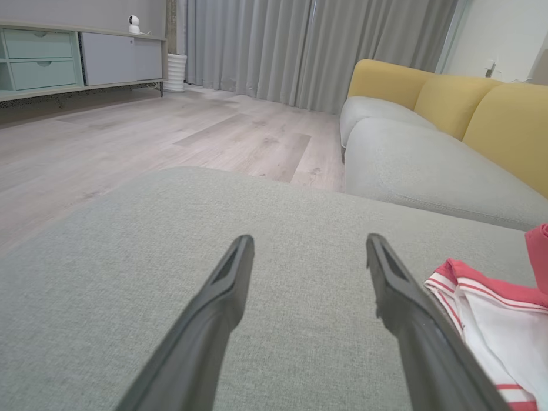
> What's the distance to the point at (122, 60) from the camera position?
I'd say 223.6cm.
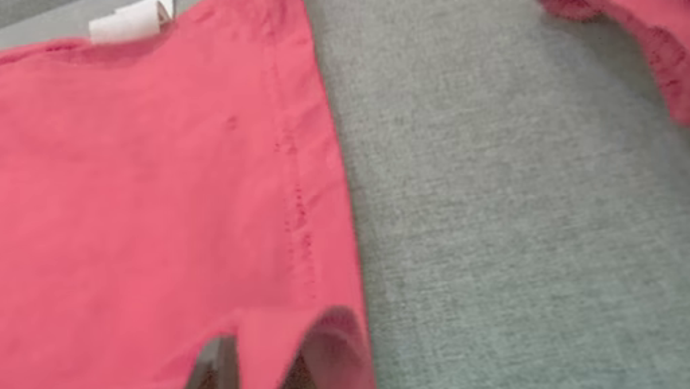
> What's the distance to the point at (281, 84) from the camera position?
I'd say 20.7cm.
